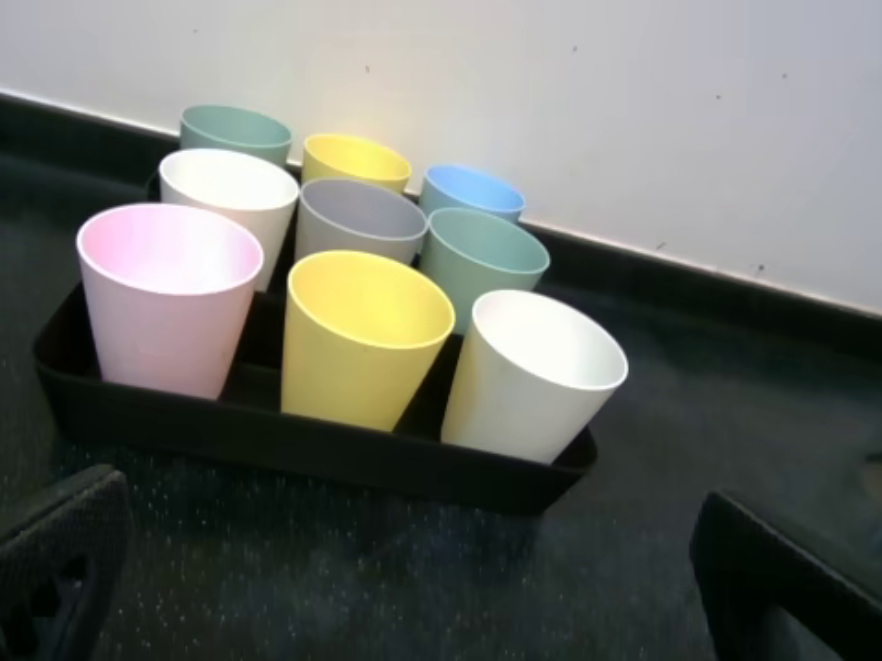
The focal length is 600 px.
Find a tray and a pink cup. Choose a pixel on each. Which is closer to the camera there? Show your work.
Tray: pixel (322, 450), depth: about 29.6 cm
Pink cup: pixel (168, 296), depth: about 24.2 cm
Depths: 24.2 < 29.6
Answer: pink cup
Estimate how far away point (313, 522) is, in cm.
29.2
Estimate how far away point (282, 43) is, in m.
0.524
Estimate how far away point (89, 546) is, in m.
0.094
